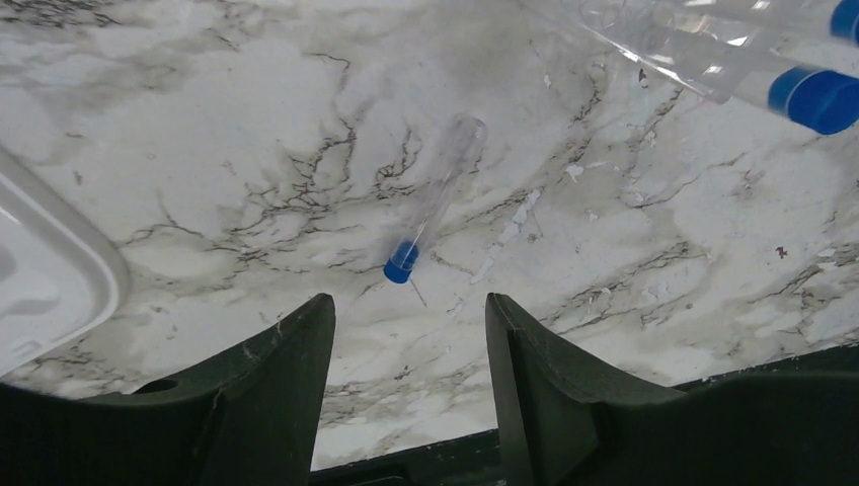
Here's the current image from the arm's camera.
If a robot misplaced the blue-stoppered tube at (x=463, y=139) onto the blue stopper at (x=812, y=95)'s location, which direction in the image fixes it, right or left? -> Left.
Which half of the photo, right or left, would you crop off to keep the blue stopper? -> Left.
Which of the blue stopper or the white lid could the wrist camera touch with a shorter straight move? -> The blue stopper.
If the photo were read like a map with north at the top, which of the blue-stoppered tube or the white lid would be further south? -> The white lid.
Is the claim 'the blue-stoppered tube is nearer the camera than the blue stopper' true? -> No.
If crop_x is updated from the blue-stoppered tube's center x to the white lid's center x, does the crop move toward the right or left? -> Left.
